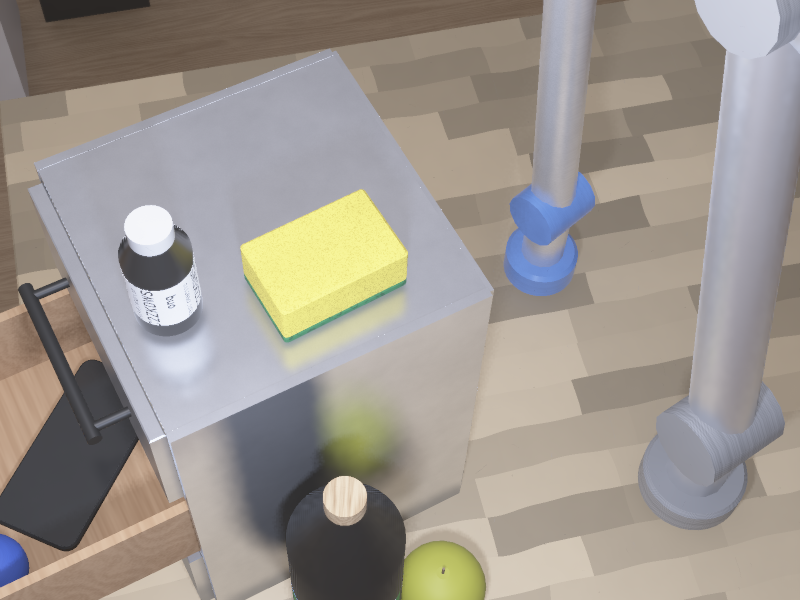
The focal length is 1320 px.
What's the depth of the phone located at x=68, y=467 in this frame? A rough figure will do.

109 centimetres

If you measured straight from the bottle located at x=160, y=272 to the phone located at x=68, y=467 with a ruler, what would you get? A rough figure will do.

32 centimetres

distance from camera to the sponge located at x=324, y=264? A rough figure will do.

89 centimetres

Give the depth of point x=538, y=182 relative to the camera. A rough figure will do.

122 centimetres

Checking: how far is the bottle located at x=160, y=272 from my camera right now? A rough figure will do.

84 centimetres

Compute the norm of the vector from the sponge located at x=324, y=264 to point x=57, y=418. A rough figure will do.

35 centimetres

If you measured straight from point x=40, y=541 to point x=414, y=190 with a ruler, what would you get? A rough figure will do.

42 centimetres

